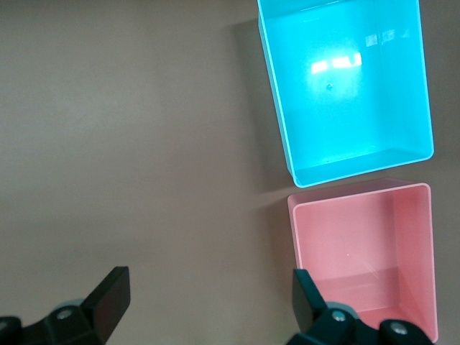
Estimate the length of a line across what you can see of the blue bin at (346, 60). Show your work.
Physical size ≈ 24.3 cm
Edge pixels: (273, 94), (425, 78)
Apparent size = √((425 - 273)² + (94 - 78)²) = 153 px
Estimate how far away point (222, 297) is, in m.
0.617
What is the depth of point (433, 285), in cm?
50.9
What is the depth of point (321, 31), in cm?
52.5
